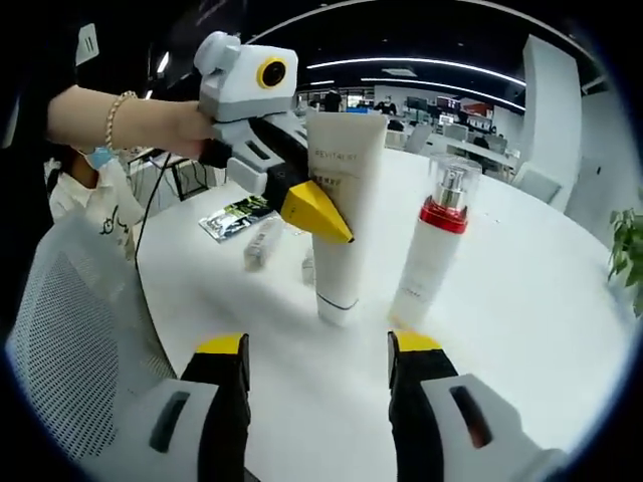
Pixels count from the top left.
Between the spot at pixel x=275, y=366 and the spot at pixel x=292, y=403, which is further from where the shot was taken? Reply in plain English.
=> The spot at pixel x=275, y=366 lies farther out.
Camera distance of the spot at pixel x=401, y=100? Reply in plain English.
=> Maybe 462.8 centimeters.
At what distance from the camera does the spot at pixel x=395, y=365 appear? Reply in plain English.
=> Approximately 8.0 centimeters.
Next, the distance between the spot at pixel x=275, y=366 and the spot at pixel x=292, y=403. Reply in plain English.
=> 4.1 centimeters
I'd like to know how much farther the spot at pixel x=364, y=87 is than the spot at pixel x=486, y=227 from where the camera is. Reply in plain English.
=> by 434.6 centimeters
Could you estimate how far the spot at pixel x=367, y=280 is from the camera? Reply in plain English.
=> It's 26.1 centimeters away.
